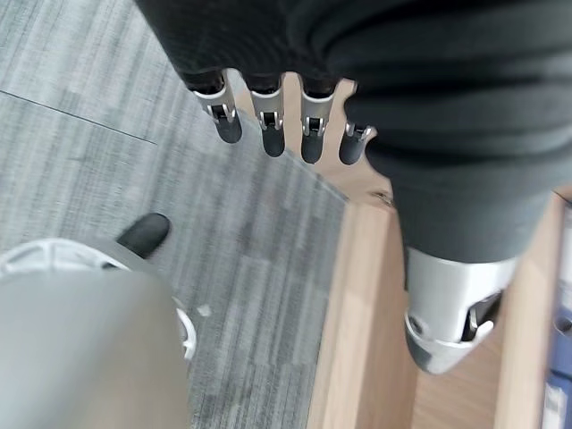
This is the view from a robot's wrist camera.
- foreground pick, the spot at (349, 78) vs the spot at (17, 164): spot at (349, 78)
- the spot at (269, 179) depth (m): 0.695
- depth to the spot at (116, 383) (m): 0.150
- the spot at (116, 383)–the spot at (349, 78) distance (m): 0.181
